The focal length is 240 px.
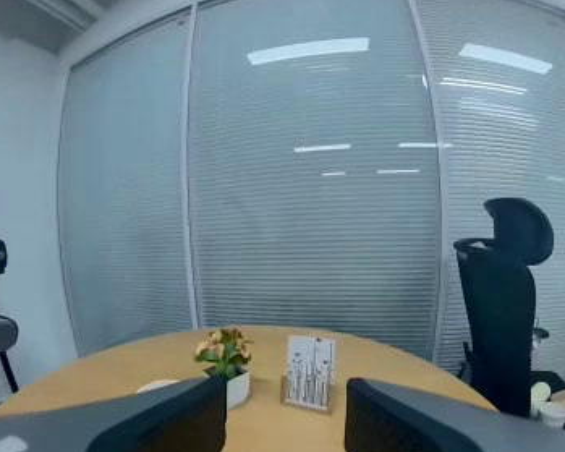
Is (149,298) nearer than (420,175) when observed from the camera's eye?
No

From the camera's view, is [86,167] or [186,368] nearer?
[186,368]

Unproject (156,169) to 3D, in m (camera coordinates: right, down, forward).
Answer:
(-0.599, -0.282, 1.111)

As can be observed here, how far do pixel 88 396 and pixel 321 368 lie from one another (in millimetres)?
480

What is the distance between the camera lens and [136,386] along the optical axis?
1.343 ft

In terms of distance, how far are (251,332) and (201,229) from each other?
0.52 metres

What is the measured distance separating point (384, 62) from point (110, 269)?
5.387 feet

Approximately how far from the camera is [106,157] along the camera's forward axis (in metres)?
1.20

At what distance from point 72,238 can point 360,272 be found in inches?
64.99

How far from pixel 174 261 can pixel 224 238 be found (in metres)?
0.28

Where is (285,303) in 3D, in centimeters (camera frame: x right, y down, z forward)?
(1.2, 31.4, 95.9)

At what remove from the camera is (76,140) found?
1275 millimetres

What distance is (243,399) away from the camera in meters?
0.38

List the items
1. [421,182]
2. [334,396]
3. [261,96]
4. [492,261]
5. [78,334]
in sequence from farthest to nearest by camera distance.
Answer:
[78,334]
[261,96]
[421,182]
[492,261]
[334,396]

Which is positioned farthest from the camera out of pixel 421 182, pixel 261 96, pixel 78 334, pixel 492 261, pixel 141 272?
pixel 78 334

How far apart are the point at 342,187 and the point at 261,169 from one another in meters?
0.33

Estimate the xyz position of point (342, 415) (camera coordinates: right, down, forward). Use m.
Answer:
(0.101, 0.315, 0.331)

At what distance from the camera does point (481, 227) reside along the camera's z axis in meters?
0.79

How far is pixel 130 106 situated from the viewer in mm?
1169

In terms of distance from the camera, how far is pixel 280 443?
0.28m

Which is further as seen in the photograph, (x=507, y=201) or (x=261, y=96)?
(x=261, y=96)

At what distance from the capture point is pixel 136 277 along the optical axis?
1132 mm

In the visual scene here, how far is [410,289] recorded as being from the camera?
2.790 ft
